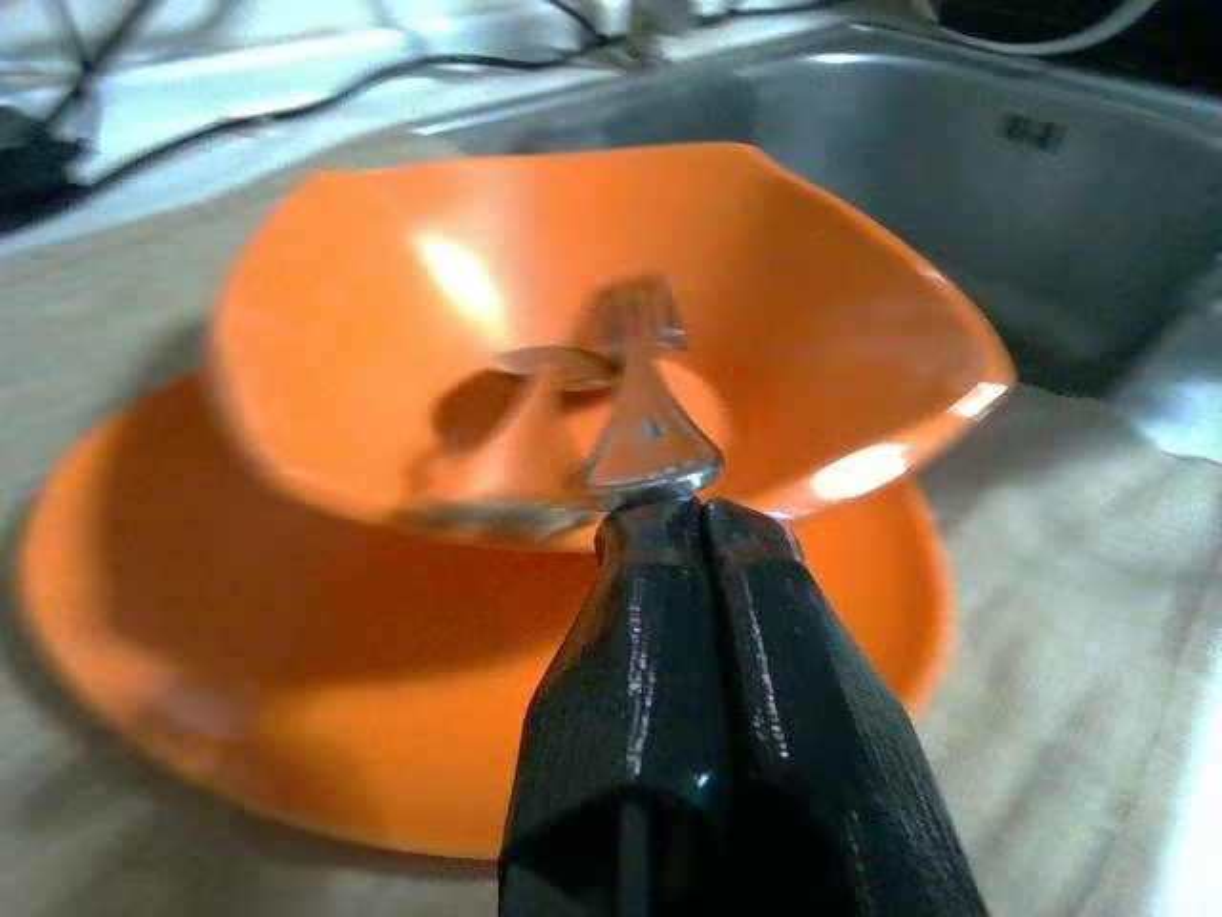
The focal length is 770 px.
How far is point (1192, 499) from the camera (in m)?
0.234
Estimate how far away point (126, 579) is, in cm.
18.0
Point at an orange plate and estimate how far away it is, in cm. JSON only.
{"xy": [422, 300], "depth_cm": 25.4}
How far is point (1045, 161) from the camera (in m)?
0.613
